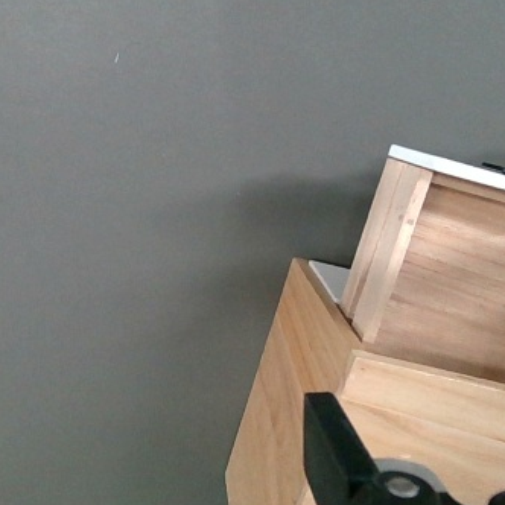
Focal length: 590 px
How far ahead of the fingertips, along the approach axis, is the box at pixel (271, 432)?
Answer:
33.0 centimetres
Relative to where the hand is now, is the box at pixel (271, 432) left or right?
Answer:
Right
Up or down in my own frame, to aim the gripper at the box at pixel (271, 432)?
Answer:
Down
